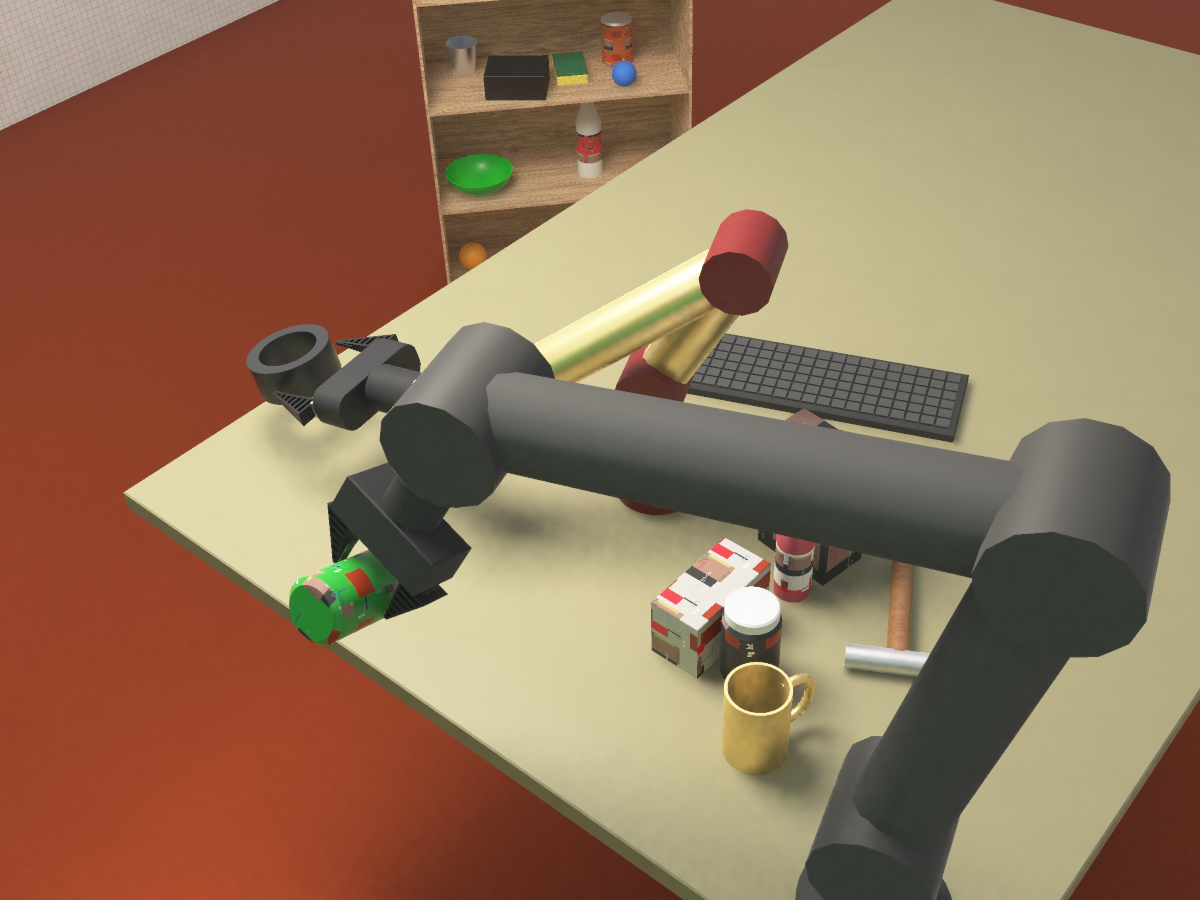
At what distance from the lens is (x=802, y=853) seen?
4.402 ft

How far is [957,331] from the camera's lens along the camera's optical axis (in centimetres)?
195.9

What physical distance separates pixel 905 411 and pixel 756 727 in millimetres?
598

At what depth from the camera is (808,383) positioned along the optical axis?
1856 millimetres

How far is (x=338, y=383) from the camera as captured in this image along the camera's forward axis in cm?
167.7

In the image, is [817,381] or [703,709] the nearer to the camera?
[703,709]

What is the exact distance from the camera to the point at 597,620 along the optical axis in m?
1.57

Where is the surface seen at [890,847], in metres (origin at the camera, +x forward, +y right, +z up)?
(1.119, 0.229, -0.314)

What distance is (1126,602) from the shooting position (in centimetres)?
86.0

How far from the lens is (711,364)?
6.211 feet

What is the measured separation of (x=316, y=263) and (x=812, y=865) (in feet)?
9.16

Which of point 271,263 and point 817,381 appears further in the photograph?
point 271,263

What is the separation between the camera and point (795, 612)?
61.97 inches

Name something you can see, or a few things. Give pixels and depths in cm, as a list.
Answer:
- jar [341, 598]: 122.2 cm
- keyboard [833, 386]: 184.9 cm

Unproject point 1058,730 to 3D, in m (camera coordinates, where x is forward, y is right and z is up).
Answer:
(1.440, 0.466, -0.285)

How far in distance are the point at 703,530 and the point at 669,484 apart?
652mm

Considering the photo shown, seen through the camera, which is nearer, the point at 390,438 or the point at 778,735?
the point at 390,438

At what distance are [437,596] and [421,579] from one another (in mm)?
43
